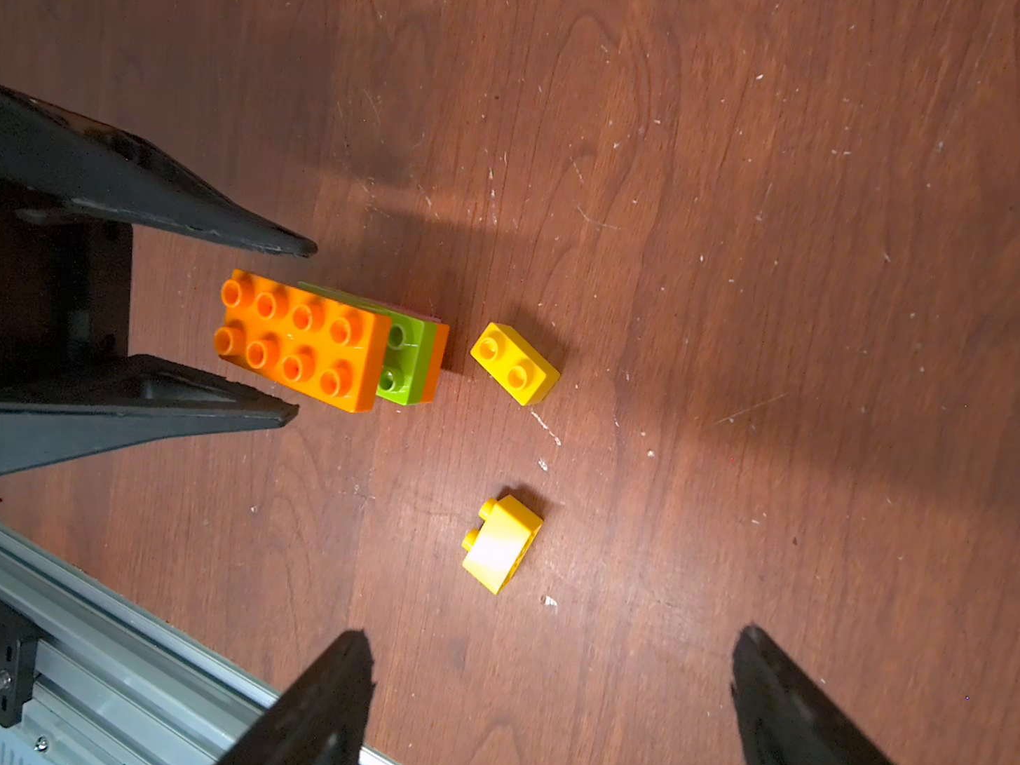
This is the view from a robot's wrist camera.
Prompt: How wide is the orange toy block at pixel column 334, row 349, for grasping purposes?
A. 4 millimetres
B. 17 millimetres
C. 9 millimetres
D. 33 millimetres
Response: D

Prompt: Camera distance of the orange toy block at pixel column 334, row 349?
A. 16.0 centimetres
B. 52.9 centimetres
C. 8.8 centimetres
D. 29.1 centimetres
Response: A

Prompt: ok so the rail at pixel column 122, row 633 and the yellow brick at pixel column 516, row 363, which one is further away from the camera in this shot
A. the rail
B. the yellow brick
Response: A

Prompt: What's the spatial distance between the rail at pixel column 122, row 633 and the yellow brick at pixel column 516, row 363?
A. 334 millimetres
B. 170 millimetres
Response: A

